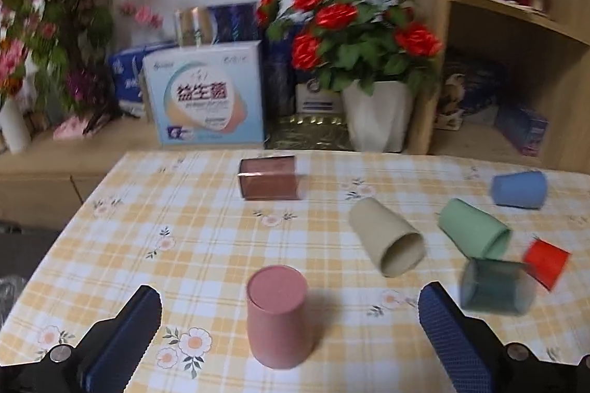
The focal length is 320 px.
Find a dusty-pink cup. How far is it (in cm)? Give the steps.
Location: (279, 330)
Edge pixels: (247, 321), (309, 313)
Size in pixels = √((309 − 247)² + (321 − 313)²) = 63 px
Real size ≈ 5.6 cm
Distance from the camera = focal length × real size / size in pixels = 320 × 5.6 / 63 = 28.4 cm
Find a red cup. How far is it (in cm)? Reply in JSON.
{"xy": [548, 260], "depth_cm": 33.3}
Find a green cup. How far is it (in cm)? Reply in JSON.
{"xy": [473, 230], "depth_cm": 38.6}
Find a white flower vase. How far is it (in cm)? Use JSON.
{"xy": [378, 119], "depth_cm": 62.5}
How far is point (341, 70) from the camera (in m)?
0.563
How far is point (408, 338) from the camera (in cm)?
32.3
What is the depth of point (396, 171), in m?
0.602
